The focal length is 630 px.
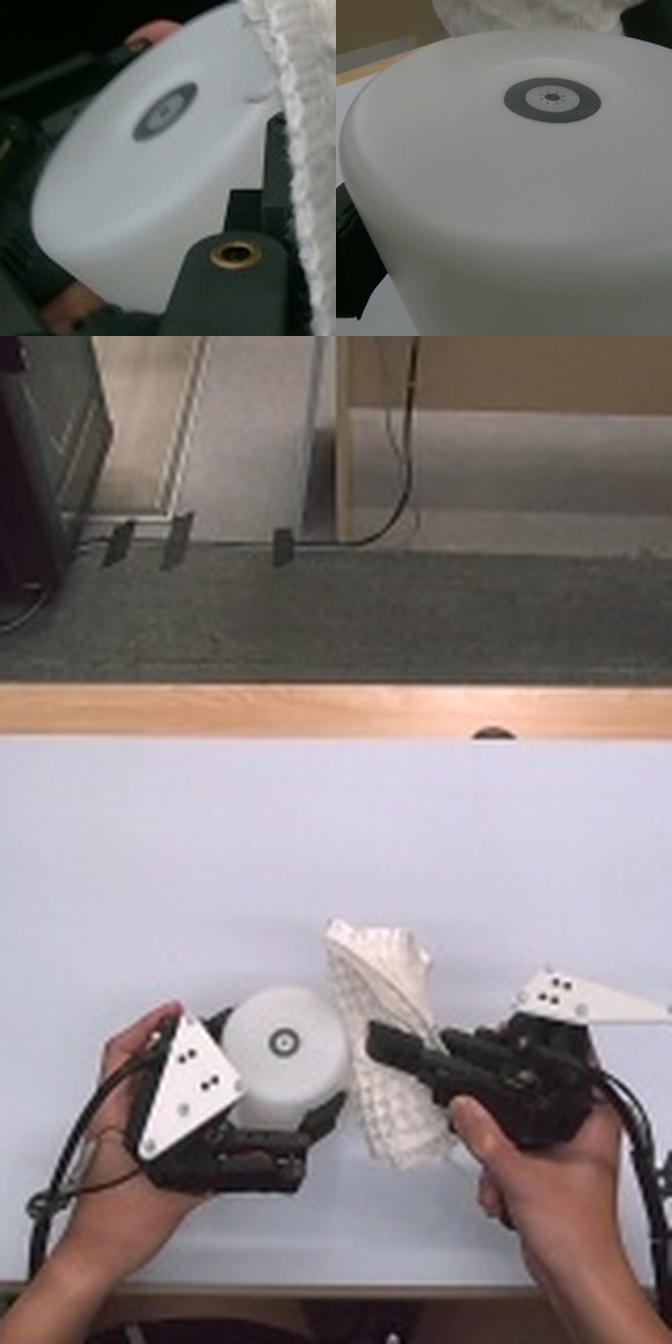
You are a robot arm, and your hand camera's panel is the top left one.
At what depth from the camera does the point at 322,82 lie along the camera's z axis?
7.2 centimetres

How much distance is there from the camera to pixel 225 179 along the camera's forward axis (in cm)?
14.7

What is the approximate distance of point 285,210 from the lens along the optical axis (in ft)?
0.261

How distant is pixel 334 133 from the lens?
2.81 inches

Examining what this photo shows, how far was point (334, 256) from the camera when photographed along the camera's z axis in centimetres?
7.0
